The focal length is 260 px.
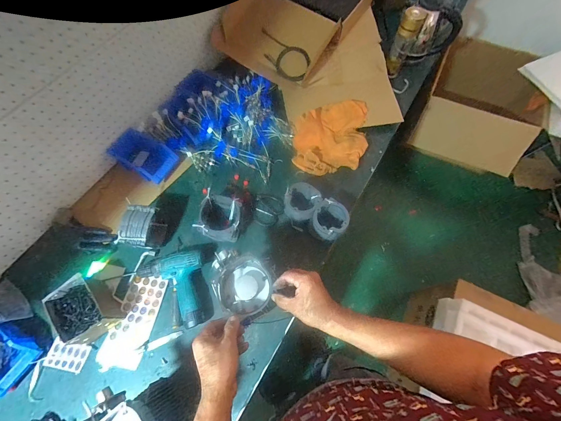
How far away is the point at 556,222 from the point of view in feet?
5.233

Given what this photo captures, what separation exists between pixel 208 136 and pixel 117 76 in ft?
0.969

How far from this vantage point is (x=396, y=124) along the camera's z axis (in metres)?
0.971

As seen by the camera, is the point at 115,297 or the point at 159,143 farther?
the point at 159,143

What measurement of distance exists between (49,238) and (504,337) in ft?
4.646

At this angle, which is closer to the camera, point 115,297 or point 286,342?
point 115,297

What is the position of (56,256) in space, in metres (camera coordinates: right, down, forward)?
(-0.662, 0.136, 0.773)

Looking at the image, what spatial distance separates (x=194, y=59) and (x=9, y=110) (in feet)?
1.910

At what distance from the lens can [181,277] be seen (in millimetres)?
705

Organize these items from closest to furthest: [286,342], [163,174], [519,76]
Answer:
[163,174] < [286,342] < [519,76]

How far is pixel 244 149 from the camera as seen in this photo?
2.958 ft

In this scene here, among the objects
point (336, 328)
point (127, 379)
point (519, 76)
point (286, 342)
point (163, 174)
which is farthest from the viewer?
point (519, 76)

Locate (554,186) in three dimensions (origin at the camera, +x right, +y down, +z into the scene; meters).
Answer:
(1.668, -0.148, 1.592)

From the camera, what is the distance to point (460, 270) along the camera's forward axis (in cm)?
149.1

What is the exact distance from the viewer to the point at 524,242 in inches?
59.92

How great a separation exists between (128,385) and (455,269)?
5.331ft

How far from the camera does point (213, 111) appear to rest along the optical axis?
2.946ft

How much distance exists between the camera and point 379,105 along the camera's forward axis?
0.978 m

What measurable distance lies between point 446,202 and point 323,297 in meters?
1.462

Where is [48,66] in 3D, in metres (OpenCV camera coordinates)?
(-0.535, -0.331, 0.604)

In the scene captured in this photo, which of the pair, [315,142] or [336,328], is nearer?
[336,328]

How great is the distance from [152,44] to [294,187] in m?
0.625

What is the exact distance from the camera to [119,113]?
819 millimetres
